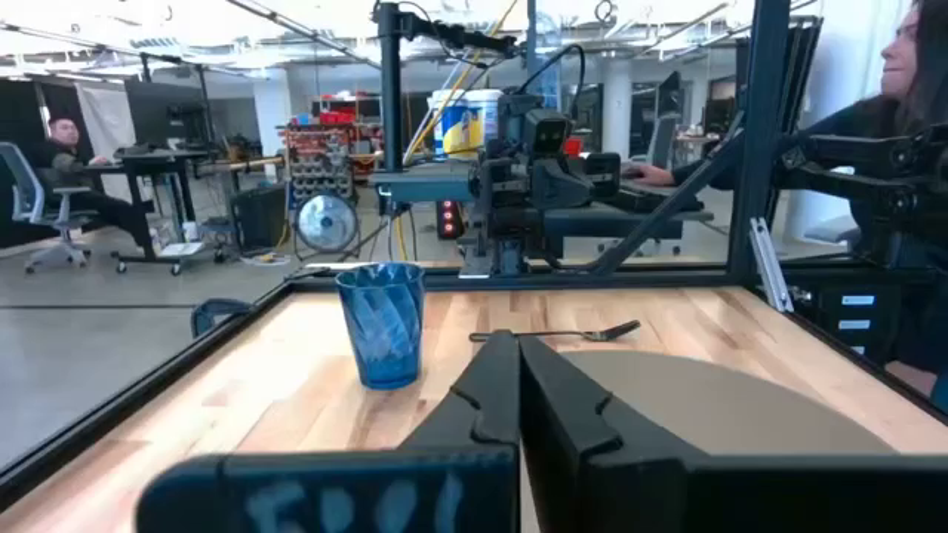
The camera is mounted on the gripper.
For the fingertips, which is closer: the thin metal utensil at (611, 333) or the blue cup at (390, 350)?
(A) the blue cup
(B) the thin metal utensil
Answer: (A)
